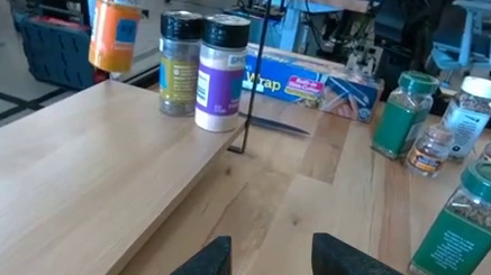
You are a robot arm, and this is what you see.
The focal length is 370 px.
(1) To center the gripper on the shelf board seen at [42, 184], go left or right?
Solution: Left
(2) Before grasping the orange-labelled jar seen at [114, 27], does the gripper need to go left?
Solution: Yes
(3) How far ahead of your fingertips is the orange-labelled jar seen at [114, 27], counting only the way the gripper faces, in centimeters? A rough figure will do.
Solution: 31 cm
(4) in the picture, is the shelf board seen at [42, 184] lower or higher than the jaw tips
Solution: Higher
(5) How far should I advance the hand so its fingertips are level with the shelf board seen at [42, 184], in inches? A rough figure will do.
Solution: 7 in
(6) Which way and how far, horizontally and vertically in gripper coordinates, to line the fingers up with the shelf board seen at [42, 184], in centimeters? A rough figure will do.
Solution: Left: 16 cm; down: 4 cm
